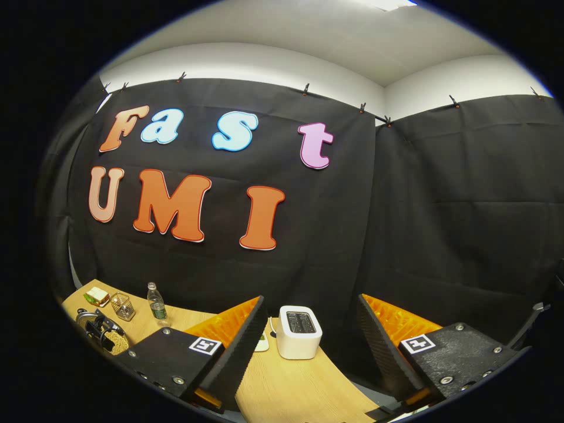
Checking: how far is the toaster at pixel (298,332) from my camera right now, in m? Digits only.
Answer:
0.415
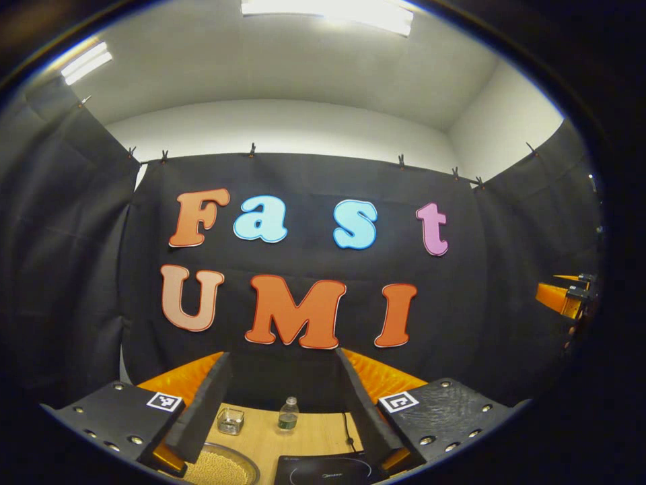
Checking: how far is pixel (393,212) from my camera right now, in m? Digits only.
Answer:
0.856
